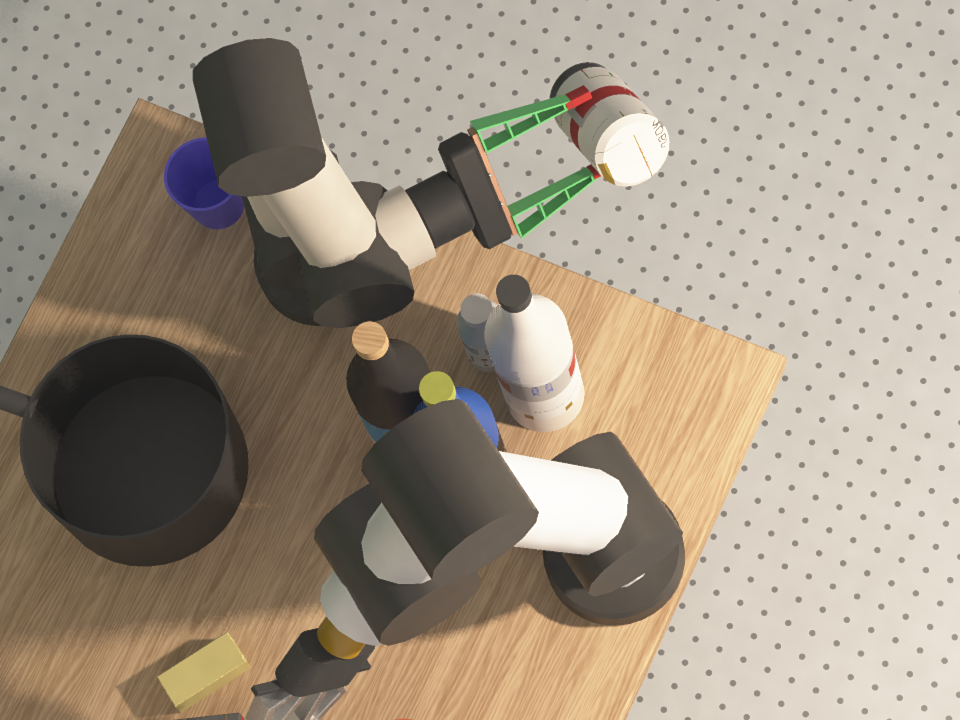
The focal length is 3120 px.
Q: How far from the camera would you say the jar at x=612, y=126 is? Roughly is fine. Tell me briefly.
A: That's 2.9 metres.
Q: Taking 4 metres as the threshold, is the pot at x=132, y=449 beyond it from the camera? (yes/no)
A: no
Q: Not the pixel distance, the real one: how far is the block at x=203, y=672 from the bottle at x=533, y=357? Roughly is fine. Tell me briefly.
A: It's about 0.4 metres.
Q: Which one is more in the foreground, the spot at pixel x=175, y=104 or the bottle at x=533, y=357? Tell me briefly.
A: The closer one is the bottle at x=533, y=357.
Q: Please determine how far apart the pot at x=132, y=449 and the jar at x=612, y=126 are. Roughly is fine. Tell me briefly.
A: Somewhere around 0.6 metres.
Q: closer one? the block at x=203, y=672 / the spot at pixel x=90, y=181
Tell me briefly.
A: The block at x=203, y=672 is closest.
